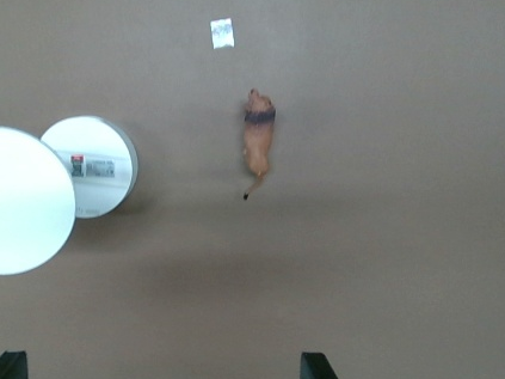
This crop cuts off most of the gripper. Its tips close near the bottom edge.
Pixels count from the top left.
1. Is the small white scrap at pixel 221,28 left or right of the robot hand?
right
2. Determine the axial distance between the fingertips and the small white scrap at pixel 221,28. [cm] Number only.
38.8
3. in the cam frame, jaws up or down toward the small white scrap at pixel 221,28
up
